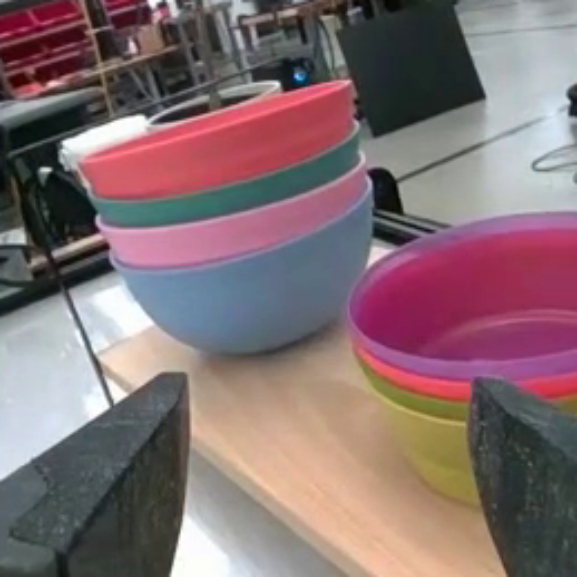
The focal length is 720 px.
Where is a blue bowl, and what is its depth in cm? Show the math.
Position in the image: (243, 304)
Edge pixels: (151, 316), (368, 255)
Apparent size = √((368 - 151)² + (316 - 255)²) = 225 px
Real size ≈ 11.8 cm
Depth = focal length · real size / apparent size = 720 · 11.8 / 225 = 37.8 cm
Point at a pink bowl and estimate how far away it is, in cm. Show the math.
Position in the image: (208, 241)
Edge pixels: (111, 251), (365, 191)
Apparent size = √((365 - 111)² + (251 - 191)²) = 261 px
Real size ≈ 13.1 cm
Depth = focal length · real size / apparent size = 720 · 13.1 / 261 = 36.1 cm
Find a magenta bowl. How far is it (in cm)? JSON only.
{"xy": [520, 297], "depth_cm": 30.8}
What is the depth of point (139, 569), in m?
0.080
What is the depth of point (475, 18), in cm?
563.0
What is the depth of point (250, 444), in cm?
32.4
